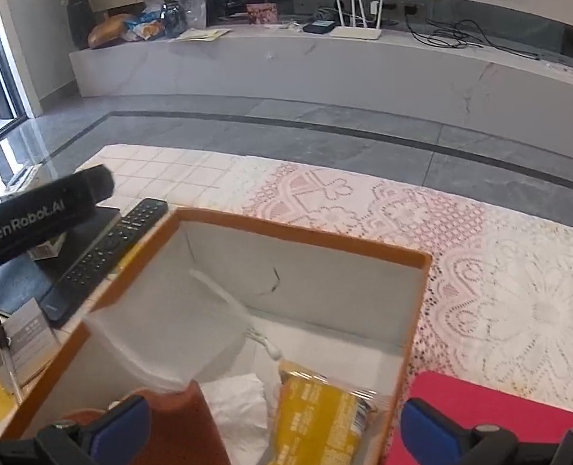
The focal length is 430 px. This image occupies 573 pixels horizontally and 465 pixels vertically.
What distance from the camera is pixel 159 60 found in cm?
196.3

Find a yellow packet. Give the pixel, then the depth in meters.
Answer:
(312, 448), 0.258 meters

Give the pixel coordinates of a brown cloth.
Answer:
[174, 448]

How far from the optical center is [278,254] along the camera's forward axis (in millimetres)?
345

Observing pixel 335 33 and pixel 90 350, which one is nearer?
pixel 90 350

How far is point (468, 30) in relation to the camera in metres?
1.548

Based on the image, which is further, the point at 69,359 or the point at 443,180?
the point at 443,180

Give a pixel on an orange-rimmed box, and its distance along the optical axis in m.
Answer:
[422, 263], 0.293 m

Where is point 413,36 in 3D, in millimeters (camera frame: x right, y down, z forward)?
(501, -800, 1556)

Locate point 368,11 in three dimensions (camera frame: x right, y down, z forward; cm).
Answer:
(33.7, -93.5, 161.4)

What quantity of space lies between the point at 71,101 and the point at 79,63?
27.6 centimetres

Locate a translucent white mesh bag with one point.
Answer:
(174,338)

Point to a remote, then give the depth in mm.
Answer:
(110, 257), 478 mm

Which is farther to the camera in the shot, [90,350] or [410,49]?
[410,49]

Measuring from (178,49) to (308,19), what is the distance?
0.614m

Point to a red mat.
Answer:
(474, 419)

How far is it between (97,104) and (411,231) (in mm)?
2208

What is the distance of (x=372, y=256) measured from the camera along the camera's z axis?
0.309m

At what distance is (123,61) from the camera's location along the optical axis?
6.712 feet

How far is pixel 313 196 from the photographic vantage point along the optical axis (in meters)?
0.551

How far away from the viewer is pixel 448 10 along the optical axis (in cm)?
152.9

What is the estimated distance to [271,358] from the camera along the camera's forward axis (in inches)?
14.19

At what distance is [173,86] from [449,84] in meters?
1.291
